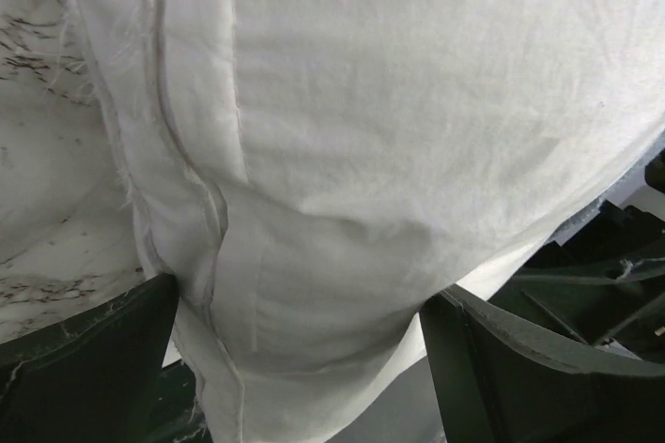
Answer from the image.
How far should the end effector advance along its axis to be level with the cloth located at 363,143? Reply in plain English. Counting only the direction the gripper points, the cloth located at 363,143 is ahead of the jaw tips by 14 millimetres.
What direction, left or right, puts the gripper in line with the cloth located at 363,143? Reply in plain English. The cloth located at 363,143 lies to the gripper's right.
